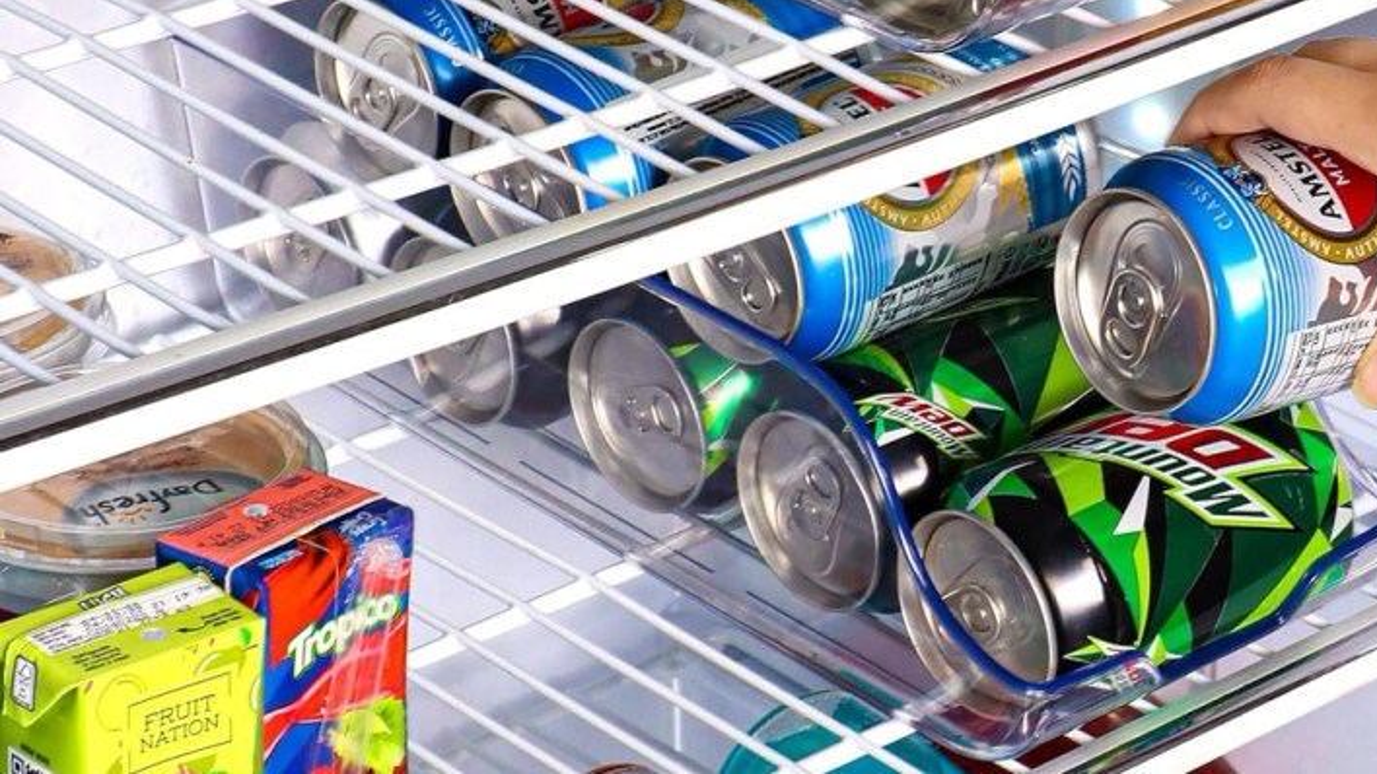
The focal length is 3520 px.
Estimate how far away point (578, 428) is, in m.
0.991
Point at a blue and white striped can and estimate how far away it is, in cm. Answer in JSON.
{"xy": [1237, 275], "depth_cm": 86.9}
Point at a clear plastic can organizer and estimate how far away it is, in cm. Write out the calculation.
Position in the image: (971, 539)
Opposite edges: (580, 434), (1356, 586)
Size in the image = √((1356 − 580)² + (586 − 434)²) = 791 px
True size ≈ 21.3 cm
Depth = focal length × true size ÷ size in the image = 3520 × 21.3 ÷ 791 = 94.8 cm
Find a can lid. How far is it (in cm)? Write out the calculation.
Position in the image: (1134, 300)
Opposite edges: (1107, 191), (1164, 411)
Size in the image = √((1164 − 1107)² + (411 − 191)²) = 227 px
True size ≈ 5.9 cm
Depth = focal length × true size ÷ size in the image = 3520 × 5.9 ÷ 227 = 91.5 cm
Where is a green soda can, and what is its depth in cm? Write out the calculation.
Position in the image: (1125, 541)
Opposite edges: (903, 607), (1346, 475)
Size in the image = √((1346 − 903)² + (607 − 475)²) = 462 px
True size ≈ 12.4 cm
Depth = focal length × true size ÷ size in the image = 3520 × 12.4 ÷ 462 = 94.5 cm
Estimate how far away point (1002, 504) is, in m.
0.934
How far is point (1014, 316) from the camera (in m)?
0.996
